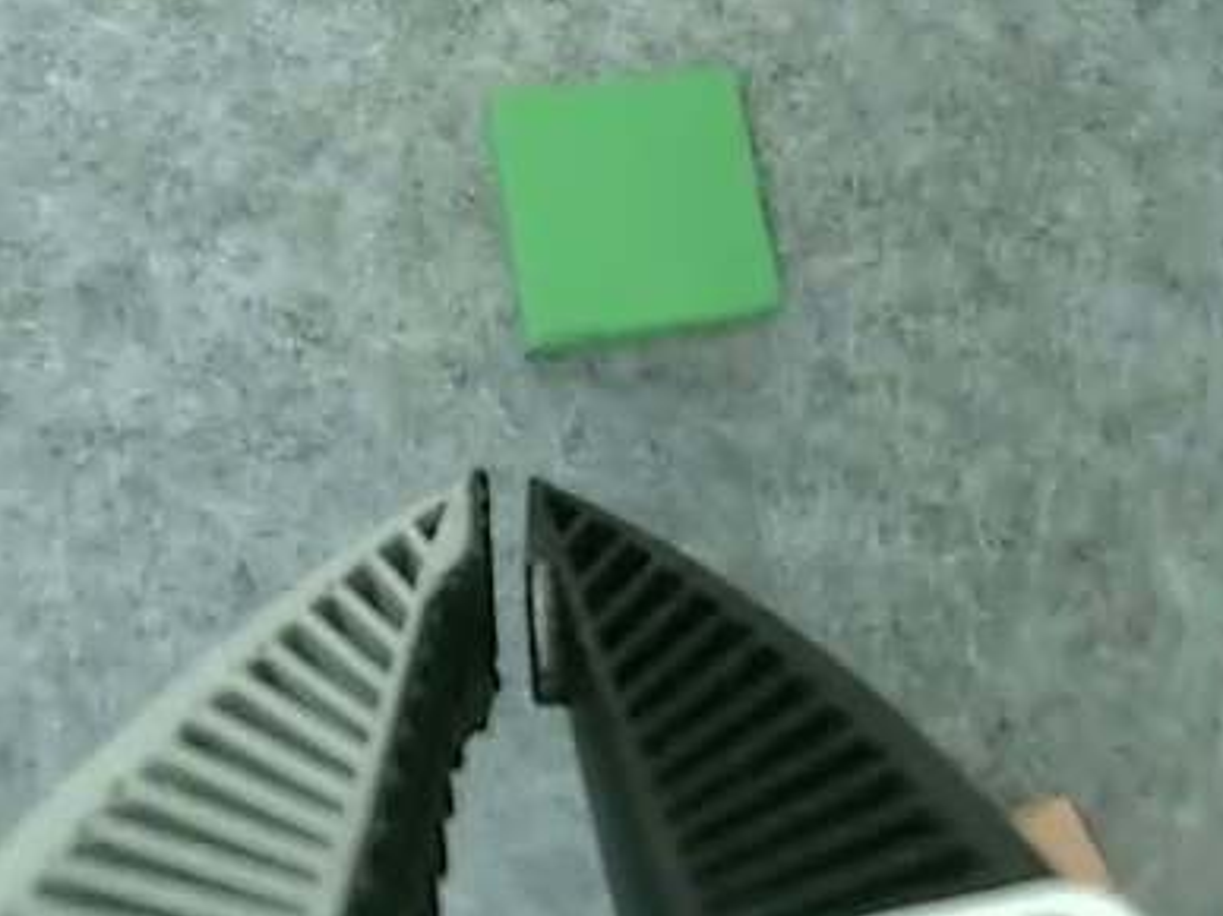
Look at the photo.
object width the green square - 1.2 in.
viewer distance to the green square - 6.8 in.
